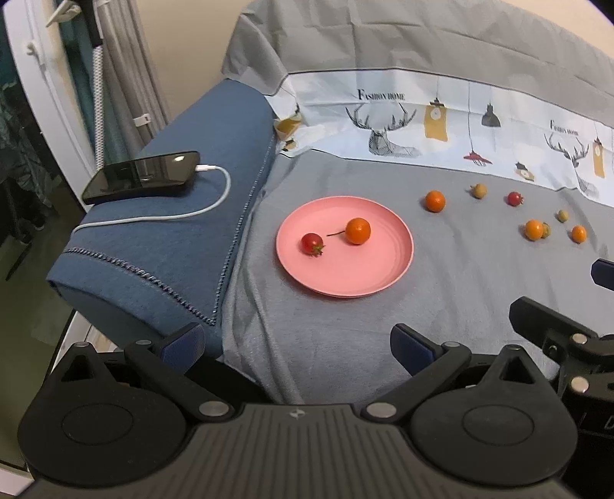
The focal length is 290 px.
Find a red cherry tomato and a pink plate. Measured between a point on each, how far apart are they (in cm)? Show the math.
Red cherry tomato: pixel (311, 243), depth ≈ 41.0 cm
Pink plate: pixel (387, 276), depth ≈ 38.2 cm
Offset in the image plane ≈ 11.4 cm
Depth offset = 41.0 - 38.2 = 2.8 cm
Distance = √(offset in the image plane² + depth offset²) = √(11.4² + 2.8²) = 11.7 cm
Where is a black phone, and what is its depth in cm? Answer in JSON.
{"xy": [141, 181], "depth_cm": 30.1}
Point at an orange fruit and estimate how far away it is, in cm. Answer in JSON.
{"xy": [358, 231], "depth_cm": 40.9}
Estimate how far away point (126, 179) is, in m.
0.30
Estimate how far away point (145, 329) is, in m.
0.24
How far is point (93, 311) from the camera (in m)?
0.24
